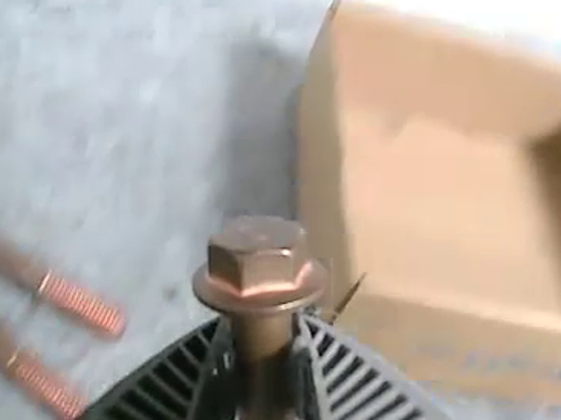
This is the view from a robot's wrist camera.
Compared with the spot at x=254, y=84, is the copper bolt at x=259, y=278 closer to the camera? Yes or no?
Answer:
yes
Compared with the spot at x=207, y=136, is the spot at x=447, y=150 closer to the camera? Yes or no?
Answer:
no
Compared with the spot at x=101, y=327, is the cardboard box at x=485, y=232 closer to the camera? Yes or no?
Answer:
no
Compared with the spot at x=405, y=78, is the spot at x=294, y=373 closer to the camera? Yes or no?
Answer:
yes
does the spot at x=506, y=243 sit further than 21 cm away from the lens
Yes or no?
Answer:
yes
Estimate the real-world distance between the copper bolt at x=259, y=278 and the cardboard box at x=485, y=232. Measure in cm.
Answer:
23.6 cm
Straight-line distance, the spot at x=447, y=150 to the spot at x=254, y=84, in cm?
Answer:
10.4 cm
